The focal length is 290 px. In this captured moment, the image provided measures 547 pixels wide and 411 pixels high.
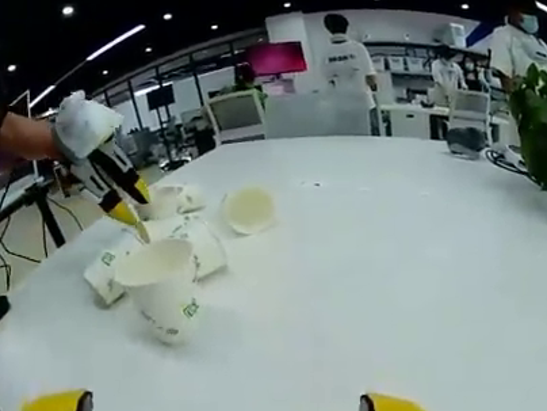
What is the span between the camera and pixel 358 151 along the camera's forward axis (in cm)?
85.7

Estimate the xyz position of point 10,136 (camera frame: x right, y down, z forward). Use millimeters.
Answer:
(-335, -116, 252)

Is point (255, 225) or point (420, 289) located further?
point (255, 225)

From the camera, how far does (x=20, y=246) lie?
268.9cm

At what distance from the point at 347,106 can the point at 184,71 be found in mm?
4952

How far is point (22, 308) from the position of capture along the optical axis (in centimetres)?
30.6

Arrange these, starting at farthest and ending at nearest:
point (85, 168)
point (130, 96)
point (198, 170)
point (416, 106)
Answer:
point (130, 96) → point (416, 106) → point (198, 170) → point (85, 168)

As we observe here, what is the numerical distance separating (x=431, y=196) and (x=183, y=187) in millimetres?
477

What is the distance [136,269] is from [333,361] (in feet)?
0.639

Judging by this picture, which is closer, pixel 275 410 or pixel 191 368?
pixel 275 410

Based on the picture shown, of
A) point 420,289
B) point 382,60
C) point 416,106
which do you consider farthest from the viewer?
point 382,60

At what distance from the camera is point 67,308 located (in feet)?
0.988

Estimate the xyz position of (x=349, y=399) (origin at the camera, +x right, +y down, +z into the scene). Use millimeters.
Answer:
(63, 137, 170)

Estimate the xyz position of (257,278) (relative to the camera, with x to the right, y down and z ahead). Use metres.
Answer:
(-0.017, 0.085, 0.325)

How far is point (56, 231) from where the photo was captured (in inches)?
26.99

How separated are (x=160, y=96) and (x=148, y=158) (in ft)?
4.510

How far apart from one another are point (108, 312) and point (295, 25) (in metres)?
5.165

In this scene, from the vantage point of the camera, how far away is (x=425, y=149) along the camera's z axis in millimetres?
856

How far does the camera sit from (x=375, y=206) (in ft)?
1.560

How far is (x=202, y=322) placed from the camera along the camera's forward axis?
26.5 cm

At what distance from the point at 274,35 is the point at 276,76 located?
2.092 meters

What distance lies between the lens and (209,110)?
2.228m

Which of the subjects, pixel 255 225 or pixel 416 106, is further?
pixel 416 106
